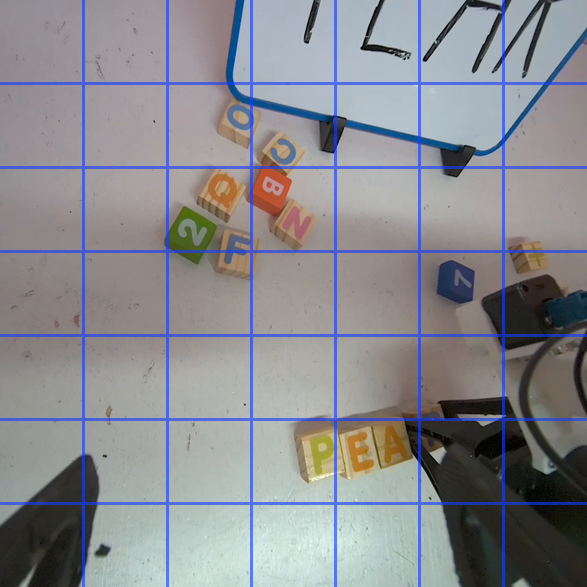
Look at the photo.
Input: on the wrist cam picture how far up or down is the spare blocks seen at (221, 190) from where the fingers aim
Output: 34 millimeters up.
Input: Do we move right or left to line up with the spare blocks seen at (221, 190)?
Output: Left.
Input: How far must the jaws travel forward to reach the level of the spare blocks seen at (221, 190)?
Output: 209 millimeters.
